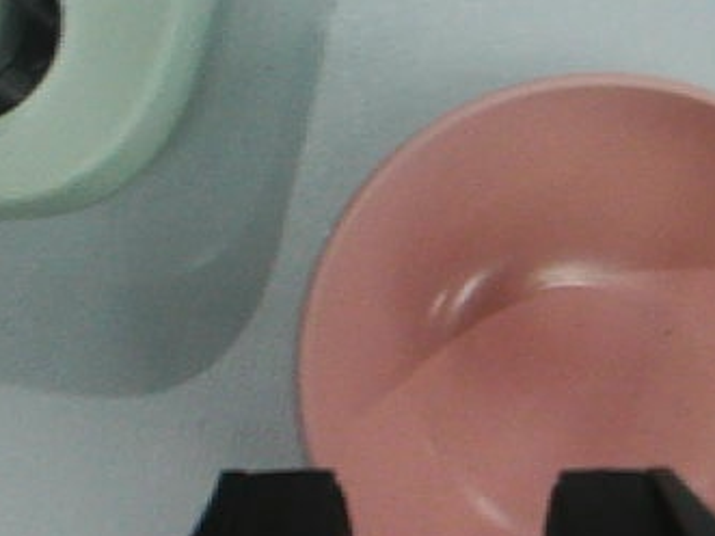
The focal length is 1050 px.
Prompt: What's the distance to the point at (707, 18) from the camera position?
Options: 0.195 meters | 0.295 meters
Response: 0.295 meters

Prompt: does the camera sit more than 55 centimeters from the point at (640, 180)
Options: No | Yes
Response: No

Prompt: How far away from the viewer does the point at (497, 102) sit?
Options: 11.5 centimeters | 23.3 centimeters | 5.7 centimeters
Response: 23.3 centimeters

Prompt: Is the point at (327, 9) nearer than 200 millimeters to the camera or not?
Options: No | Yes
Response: No

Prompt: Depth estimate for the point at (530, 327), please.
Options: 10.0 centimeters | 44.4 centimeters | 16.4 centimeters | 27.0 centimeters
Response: 27.0 centimeters

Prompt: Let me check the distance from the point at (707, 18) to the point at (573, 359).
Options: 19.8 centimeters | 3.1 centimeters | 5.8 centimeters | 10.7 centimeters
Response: 10.7 centimeters

